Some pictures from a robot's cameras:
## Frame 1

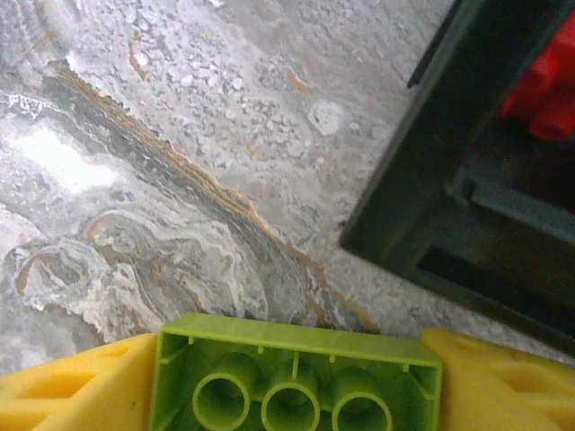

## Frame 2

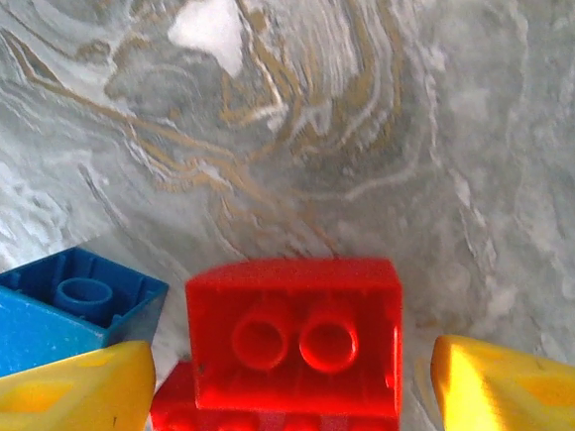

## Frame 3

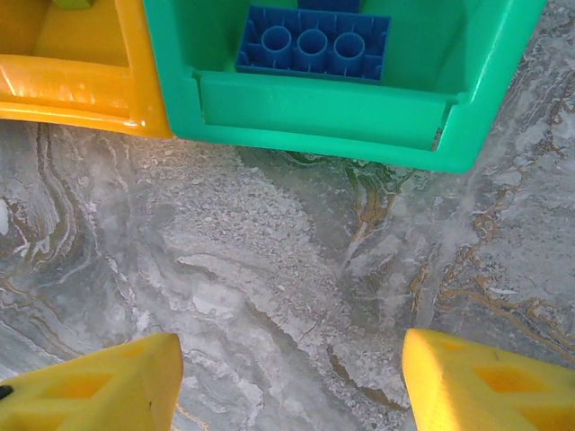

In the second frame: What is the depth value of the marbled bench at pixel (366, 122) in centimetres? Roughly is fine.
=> Approximately 10 cm
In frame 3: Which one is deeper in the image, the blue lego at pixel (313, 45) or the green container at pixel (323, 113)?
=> The blue lego
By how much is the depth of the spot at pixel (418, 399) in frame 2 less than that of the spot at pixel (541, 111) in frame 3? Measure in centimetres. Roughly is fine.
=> 5 cm
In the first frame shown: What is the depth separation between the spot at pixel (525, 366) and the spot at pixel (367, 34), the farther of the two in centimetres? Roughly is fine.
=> Approximately 4 cm
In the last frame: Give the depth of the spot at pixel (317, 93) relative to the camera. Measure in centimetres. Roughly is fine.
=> Approximately 13 cm
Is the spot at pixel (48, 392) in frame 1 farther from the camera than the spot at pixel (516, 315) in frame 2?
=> No
